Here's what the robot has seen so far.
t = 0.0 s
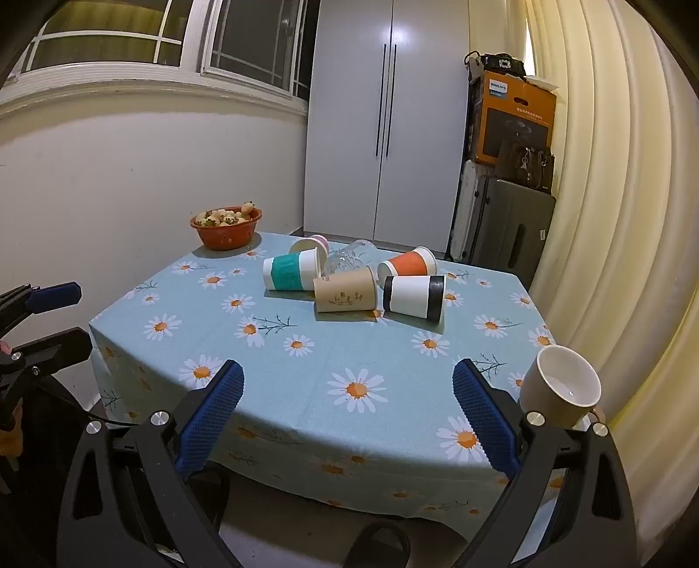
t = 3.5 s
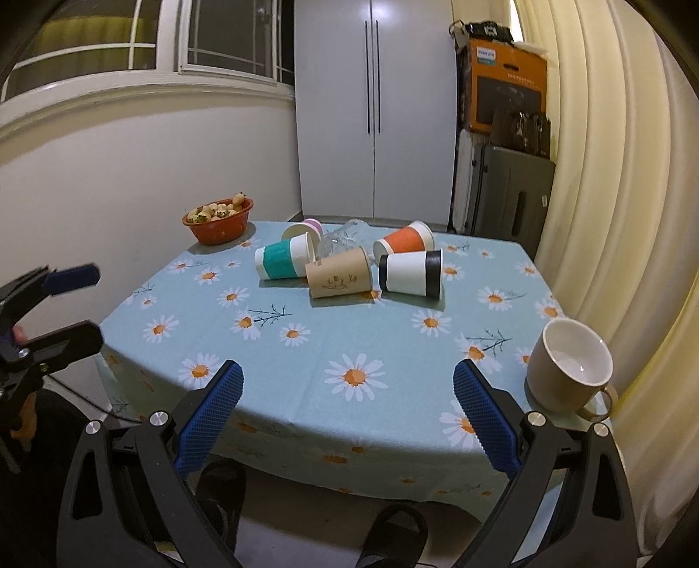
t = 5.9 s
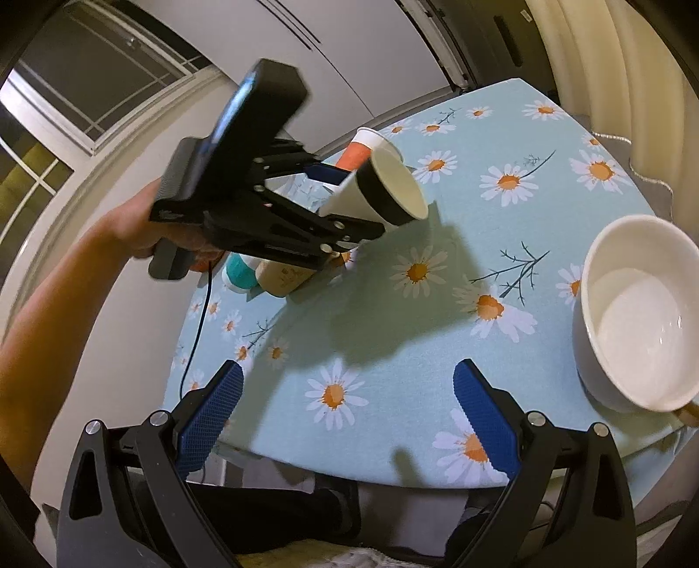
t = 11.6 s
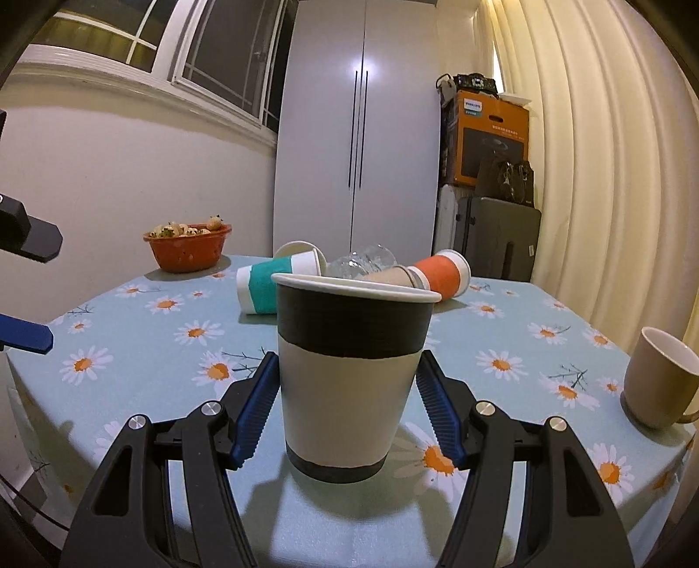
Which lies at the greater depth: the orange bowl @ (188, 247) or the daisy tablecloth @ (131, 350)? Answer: the orange bowl
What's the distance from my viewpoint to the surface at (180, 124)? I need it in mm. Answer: 665 millimetres
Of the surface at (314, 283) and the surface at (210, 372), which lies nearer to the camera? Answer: the surface at (314, 283)
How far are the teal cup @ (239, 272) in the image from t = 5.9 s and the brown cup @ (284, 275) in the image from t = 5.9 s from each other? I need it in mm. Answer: 102 millimetres
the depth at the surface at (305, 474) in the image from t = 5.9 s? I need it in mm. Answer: 636 millimetres
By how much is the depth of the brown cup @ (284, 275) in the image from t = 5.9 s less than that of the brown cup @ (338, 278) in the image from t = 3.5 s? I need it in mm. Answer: 74 millimetres
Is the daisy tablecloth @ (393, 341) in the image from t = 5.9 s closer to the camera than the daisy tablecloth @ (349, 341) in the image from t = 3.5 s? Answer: yes
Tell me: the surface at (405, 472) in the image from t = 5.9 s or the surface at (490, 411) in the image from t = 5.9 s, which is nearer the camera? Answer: the surface at (490, 411) in the image from t = 5.9 s
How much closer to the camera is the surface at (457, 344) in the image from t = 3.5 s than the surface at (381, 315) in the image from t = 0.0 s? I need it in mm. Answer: 101 millimetres
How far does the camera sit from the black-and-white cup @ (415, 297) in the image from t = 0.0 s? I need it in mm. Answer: 380 millimetres
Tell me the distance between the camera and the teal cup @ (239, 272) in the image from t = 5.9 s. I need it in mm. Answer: 355 millimetres
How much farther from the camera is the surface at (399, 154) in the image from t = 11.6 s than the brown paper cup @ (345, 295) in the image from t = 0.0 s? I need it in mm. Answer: 1045 millimetres
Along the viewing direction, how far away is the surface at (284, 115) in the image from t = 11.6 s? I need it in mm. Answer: 1402 millimetres
